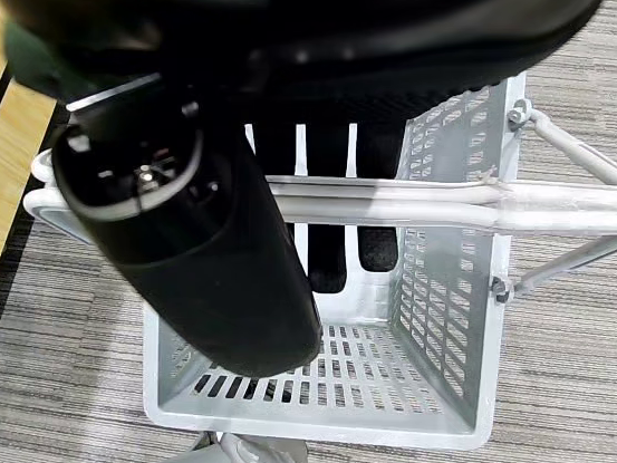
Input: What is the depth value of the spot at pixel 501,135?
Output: The depth of the spot at pixel 501,135 is 236 millimetres.
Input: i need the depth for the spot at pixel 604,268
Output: Along the camera's viewing axis, the spot at pixel 604,268 is 614 millimetres out.
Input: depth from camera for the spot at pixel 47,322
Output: The camera's distance to the spot at pixel 47,322 comes out to 598 millimetres.
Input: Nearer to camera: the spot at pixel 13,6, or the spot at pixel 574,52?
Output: Out of the spot at pixel 13,6 and the spot at pixel 574,52, closest to the camera is the spot at pixel 13,6.
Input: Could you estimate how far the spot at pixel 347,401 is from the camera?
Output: From the look of it, the spot at pixel 347,401 is 289 millimetres from the camera.
